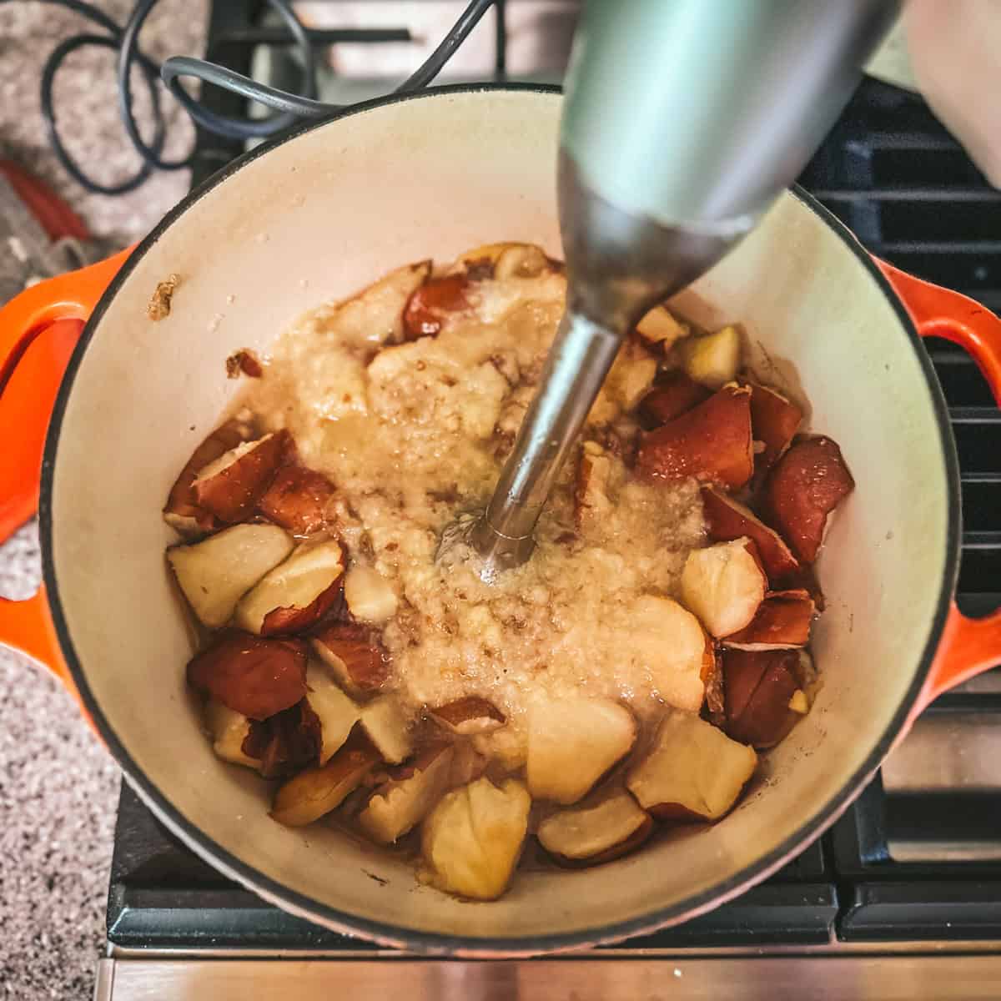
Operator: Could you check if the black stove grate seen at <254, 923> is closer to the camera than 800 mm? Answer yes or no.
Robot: yes
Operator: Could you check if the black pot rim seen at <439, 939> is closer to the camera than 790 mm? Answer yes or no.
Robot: yes
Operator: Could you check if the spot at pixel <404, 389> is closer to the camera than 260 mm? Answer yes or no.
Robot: no
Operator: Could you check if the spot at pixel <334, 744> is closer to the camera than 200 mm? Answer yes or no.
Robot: no
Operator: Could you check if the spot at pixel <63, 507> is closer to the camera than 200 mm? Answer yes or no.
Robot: no
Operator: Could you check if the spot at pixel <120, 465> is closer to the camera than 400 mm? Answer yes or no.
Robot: no
